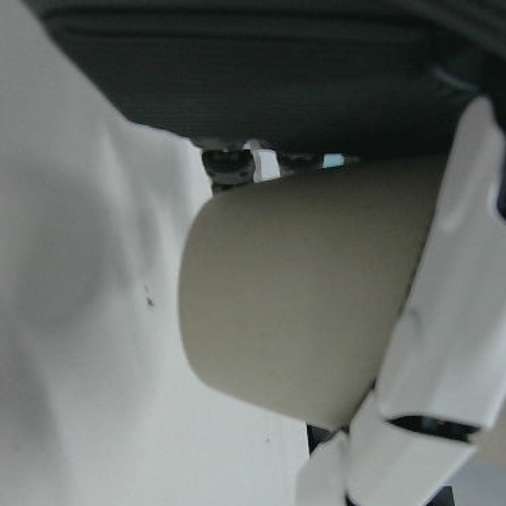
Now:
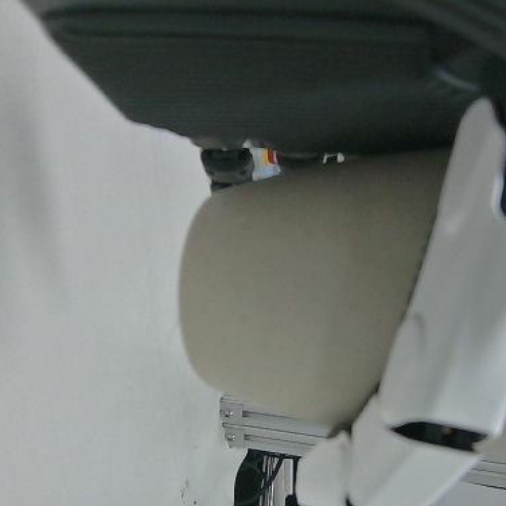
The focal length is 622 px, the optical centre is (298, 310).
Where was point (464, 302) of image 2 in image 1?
moved
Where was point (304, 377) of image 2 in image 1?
moved
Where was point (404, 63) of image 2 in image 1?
on the gripper
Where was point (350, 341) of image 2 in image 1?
moved
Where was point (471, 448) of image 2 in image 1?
on the gripper
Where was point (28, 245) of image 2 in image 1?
out of view
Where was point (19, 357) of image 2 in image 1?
out of view
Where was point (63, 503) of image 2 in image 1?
out of view
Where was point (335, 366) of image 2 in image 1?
moved
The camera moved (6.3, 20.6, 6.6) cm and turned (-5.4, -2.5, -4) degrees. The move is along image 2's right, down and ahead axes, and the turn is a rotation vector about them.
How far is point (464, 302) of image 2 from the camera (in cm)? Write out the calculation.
Same point in image 1: it moved, so can't triangulate
Estimated depth ~ 7.9 cm
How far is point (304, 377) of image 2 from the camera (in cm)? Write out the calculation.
Same point in image 1: it moved, so can't triangulate
Estimated depth ~ 11.4 cm
